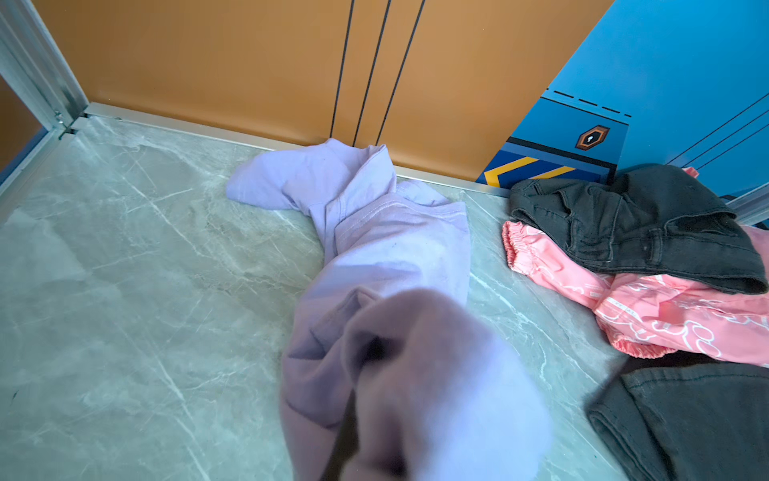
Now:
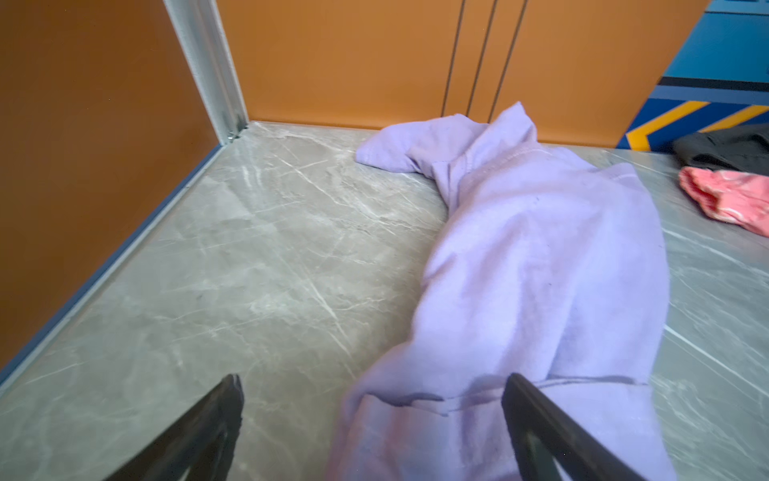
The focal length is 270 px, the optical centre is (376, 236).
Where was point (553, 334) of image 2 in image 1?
hidden
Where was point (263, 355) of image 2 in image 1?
[99, 454]
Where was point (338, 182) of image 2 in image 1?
[202, 223]
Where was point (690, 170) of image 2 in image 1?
[508, 224]
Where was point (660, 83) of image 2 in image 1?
[508, 140]
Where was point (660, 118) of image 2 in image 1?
[507, 165]
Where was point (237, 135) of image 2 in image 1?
[70, 125]
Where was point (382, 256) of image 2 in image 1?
[240, 322]
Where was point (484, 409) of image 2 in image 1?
out of view
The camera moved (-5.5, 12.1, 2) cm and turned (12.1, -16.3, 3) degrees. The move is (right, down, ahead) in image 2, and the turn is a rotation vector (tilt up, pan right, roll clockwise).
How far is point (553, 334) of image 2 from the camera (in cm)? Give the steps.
Match in image 1: hidden, so can't triangulate
Depth: about 15.4 cm
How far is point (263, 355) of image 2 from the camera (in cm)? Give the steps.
Match in image 1: (99, 454)
Lens distortion: small, but non-square pixels can throw off triangulation
Depth: about 18.3 cm
